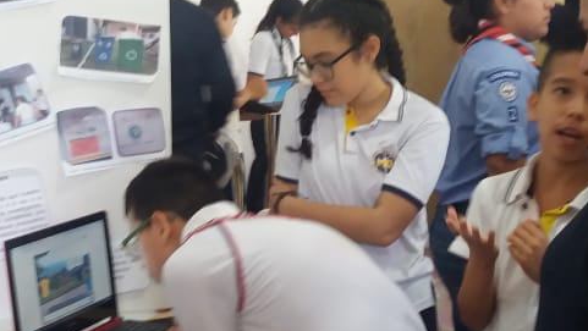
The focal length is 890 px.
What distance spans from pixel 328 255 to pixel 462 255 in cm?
44

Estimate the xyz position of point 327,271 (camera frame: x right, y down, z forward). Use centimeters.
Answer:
(5, 17, 142)

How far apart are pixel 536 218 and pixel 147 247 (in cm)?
68

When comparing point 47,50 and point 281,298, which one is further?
point 47,50

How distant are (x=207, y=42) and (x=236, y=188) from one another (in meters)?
0.80

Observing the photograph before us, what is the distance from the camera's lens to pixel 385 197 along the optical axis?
1810 millimetres

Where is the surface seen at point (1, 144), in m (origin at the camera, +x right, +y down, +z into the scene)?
(-0.60, -0.04, 1.87)

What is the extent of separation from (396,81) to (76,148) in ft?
2.35

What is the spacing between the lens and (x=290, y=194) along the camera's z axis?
2.02m

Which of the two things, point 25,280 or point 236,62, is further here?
point 236,62

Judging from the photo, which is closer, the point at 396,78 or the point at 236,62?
the point at 396,78

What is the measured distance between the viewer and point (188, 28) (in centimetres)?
272

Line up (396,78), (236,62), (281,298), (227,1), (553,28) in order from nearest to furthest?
(281,298)
(553,28)
(396,78)
(227,1)
(236,62)

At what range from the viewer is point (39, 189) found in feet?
6.32

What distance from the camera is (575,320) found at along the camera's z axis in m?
1.01

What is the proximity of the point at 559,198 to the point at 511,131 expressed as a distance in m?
0.75

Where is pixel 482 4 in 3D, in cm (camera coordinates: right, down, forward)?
(53, -46, 252)

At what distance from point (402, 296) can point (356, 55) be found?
0.56 metres

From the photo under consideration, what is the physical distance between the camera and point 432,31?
15.0 feet

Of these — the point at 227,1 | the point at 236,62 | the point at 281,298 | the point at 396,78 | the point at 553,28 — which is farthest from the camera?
the point at 236,62

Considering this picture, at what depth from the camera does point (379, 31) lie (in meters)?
1.92

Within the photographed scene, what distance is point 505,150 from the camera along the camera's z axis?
7.28 feet

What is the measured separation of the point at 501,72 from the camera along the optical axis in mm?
2281
